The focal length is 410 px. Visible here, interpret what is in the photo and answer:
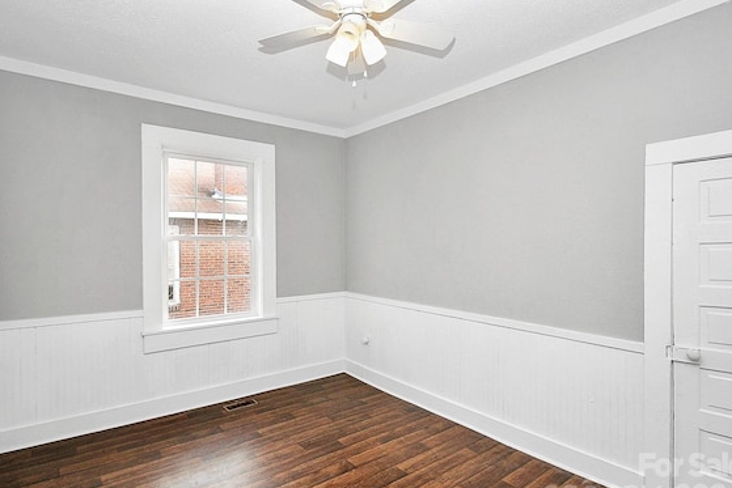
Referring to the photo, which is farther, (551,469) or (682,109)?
(551,469)

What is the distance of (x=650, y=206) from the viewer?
2.44m

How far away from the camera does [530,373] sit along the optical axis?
9.96 ft

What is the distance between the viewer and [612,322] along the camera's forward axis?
2631 mm

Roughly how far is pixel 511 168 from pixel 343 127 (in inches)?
87.2

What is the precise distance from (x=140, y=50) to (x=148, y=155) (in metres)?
0.95

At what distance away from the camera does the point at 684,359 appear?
234 centimetres

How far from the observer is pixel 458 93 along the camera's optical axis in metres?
3.56

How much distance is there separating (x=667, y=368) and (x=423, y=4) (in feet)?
8.07

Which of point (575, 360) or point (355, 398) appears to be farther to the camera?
point (355, 398)

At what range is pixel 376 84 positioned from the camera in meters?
3.49

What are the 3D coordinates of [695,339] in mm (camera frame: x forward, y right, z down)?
(2318, 1807, 526)

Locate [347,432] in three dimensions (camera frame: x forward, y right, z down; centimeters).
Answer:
(330, -15, 151)

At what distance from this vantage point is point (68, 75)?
3.17m

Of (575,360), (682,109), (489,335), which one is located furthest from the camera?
(489,335)

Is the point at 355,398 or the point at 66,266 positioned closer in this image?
the point at 66,266

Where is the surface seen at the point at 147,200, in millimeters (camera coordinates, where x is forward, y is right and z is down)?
(3511, -1876, -369)

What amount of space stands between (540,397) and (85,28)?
3.87 metres

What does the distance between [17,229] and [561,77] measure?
4023 millimetres

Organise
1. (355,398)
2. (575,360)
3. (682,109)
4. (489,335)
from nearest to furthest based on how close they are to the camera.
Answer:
(682,109), (575,360), (489,335), (355,398)

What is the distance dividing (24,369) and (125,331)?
69 centimetres

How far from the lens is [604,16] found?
8.21 ft

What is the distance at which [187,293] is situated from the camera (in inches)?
152
